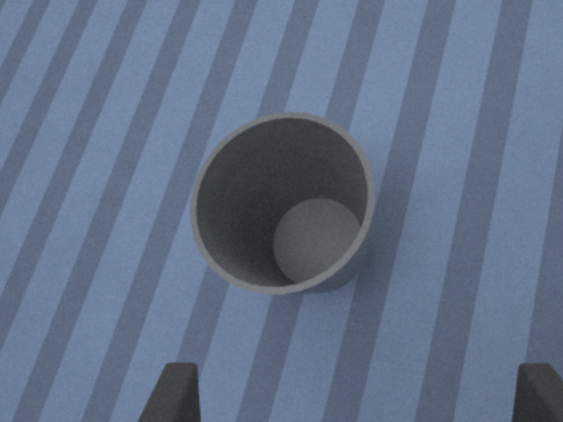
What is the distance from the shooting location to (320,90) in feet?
1.074

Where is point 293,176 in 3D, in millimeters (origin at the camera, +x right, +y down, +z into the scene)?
(7, -19, 278)

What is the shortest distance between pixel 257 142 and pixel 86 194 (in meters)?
0.163

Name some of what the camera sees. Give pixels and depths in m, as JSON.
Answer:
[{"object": "cup", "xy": [285, 206], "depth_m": 0.298}]

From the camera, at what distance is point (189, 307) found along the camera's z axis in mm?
307

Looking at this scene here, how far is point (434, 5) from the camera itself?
0.323 m

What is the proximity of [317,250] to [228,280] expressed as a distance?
86mm

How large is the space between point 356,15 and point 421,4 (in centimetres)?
4.3

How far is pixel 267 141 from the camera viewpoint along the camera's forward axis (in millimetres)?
248

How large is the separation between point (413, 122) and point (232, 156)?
0.121 metres

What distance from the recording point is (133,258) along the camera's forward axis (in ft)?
1.077

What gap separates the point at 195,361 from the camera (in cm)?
29.6

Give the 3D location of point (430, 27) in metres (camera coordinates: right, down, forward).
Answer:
(0.096, -0.118, 0.319)

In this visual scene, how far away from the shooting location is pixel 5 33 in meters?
0.427

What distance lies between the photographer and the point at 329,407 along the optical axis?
0.267 m
